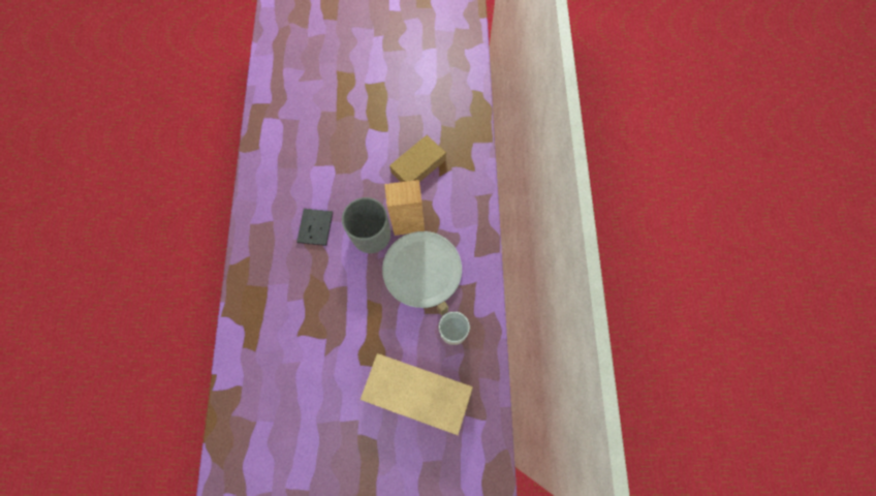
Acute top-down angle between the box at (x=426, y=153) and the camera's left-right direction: 43 degrees
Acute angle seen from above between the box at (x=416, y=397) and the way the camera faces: 70 degrees
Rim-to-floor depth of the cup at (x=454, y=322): 5.2 centimetres
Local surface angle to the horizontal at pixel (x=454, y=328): 0 degrees
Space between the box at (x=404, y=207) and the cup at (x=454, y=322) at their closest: 20.1 centimetres
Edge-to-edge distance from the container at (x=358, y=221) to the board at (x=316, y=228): 5.0 centimetres
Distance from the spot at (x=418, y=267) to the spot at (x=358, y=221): 17.2 centimetres
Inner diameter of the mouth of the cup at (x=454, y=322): 5.7 centimetres
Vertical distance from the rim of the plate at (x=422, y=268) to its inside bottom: 1.0 centimetres
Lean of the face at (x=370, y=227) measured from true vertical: 90 degrees
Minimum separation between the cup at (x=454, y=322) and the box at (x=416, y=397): 6.8 centimetres
